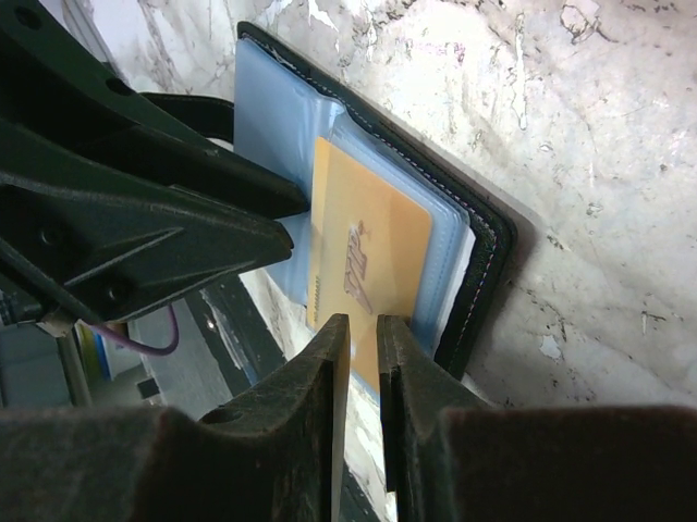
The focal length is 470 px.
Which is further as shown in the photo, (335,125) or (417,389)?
(335,125)

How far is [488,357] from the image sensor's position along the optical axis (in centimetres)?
13.2

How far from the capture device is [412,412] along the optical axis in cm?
7.2

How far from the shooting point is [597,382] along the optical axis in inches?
4.08

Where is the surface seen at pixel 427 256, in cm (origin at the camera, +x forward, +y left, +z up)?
(12.9, -2.2, 0.1)

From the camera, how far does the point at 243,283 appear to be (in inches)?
11.79

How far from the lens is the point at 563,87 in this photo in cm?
9.4

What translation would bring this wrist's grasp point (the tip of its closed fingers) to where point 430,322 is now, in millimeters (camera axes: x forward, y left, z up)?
(-14, -18, 2)

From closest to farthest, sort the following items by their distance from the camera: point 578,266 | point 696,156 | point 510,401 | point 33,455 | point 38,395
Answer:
point 33,455, point 696,156, point 578,266, point 510,401, point 38,395

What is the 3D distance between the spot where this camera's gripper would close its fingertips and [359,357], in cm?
2.6

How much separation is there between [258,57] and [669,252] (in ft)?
0.52

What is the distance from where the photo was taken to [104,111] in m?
0.17

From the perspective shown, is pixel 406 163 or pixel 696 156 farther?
pixel 406 163

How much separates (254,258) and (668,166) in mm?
127

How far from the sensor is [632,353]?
0.10 metres

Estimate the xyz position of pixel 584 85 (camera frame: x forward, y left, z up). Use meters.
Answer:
(0.090, -0.047, 0.035)

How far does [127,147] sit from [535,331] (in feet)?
0.50

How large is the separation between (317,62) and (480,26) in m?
0.07

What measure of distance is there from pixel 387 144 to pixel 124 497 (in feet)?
0.41

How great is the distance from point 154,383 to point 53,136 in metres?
0.68

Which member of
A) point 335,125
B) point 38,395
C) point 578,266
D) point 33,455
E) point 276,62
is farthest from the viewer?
point 38,395

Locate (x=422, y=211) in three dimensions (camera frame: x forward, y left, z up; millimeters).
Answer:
(127, -20, 13)

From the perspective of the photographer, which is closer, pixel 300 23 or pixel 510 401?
pixel 510 401

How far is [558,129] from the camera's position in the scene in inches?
3.82

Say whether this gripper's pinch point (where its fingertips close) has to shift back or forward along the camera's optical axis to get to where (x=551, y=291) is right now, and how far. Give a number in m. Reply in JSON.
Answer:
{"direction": "back", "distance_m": 0.041}

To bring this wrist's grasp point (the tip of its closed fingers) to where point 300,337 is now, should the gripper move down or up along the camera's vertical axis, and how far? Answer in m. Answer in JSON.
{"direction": "down", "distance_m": 0.020}

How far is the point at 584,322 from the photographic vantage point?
4.04 inches
